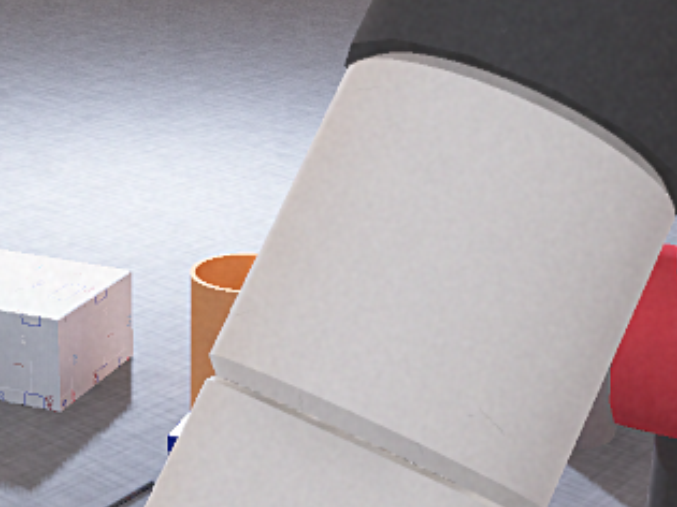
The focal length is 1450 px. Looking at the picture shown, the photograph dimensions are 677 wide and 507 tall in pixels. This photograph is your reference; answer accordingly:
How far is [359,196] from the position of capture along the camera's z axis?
239 millimetres

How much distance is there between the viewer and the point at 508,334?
232mm

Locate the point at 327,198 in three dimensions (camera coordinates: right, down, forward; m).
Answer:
(-0.002, -0.009, 0.243)

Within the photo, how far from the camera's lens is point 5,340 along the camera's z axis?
0.934m

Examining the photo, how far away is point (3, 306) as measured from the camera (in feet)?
3.065

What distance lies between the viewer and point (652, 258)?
0.254 m

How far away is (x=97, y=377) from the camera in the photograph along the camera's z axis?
0.980 meters

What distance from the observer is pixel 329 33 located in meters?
2.220

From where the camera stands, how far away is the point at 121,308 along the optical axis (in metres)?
0.999

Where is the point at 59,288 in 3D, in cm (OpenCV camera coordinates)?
(-18.6, 2.4, 96.7)

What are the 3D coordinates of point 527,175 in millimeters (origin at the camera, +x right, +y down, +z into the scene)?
(31, -13, 234)

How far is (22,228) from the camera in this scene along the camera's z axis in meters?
1.285
